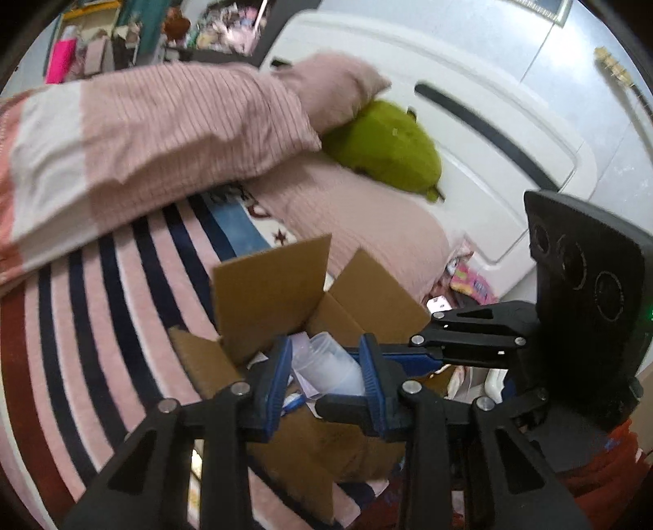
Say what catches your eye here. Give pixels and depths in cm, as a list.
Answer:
- translucent ribbed plastic cup [331,367]: 10.0 cm

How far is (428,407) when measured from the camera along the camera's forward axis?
66 mm

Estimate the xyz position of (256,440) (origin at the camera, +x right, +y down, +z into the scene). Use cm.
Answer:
(-2.3, 5.3, 6.6)

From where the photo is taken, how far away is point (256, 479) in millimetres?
203

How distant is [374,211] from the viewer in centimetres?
49.9

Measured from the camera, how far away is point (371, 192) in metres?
0.561

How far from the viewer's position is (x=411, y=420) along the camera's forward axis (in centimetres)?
6.7

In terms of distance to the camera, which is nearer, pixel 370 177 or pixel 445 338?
pixel 445 338

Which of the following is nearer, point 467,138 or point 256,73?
point 256,73

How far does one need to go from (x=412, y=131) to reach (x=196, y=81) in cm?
51.7

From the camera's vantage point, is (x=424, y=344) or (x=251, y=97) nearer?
(x=424, y=344)

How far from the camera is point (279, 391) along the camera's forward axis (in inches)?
3.25

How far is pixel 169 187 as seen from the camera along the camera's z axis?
1.105ft

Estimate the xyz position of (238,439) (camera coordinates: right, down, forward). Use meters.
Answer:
(-0.025, 0.046, 0.057)

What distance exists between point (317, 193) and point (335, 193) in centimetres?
4.3

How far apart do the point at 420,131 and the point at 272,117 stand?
406mm

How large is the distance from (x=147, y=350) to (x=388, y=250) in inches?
15.92

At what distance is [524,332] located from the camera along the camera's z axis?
10.3 centimetres
